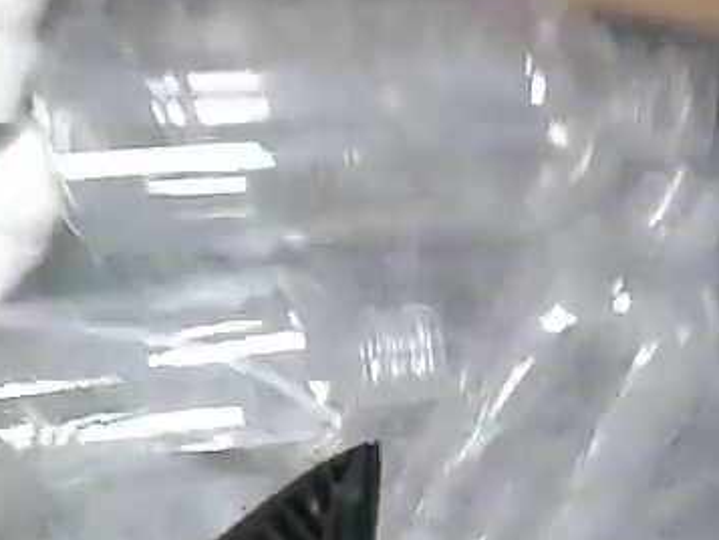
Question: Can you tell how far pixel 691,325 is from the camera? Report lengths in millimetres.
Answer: 178 mm

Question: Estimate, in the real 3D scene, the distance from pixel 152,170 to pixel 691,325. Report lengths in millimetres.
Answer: 116 mm

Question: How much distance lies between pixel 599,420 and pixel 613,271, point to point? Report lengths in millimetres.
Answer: 32 mm

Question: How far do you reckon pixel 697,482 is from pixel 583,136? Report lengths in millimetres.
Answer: 76 mm

